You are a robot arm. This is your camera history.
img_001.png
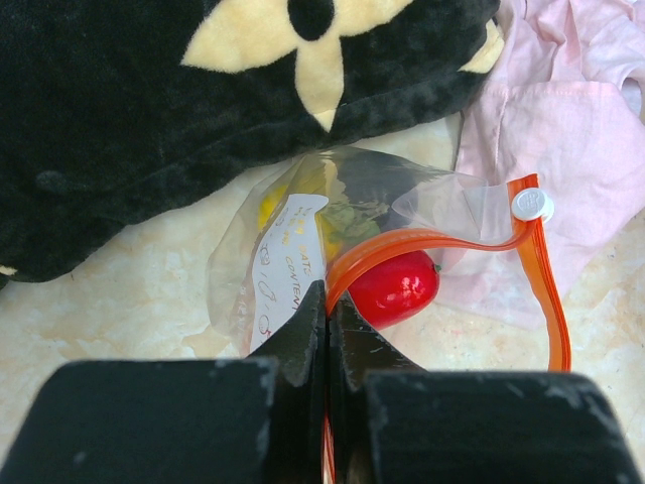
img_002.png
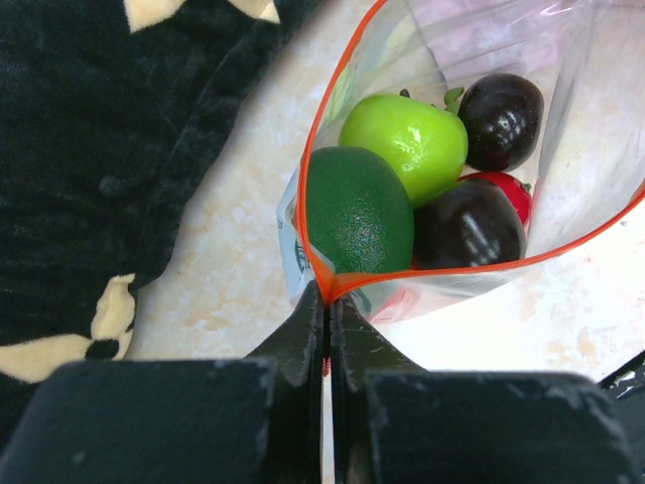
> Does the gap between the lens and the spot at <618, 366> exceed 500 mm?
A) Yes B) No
B) No
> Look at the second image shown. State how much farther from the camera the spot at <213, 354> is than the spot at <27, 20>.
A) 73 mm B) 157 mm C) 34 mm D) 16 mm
B) 157 mm
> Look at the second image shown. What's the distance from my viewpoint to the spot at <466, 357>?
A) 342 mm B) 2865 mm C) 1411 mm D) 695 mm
A) 342 mm
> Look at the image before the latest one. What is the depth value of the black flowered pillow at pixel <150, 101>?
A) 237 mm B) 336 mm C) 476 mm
A) 237 mm
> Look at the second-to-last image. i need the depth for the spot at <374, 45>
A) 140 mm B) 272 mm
B) 272 mm
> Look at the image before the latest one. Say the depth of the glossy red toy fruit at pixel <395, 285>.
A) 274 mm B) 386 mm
A) 274 mm
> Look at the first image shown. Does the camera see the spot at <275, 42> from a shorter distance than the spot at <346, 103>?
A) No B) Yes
B) Yes
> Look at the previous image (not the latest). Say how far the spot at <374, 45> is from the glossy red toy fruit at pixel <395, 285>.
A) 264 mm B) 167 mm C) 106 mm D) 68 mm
B) 167 mm
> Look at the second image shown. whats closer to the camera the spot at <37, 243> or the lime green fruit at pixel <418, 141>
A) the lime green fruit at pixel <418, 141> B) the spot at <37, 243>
A) the lime green fruit at pixel <418, 141>
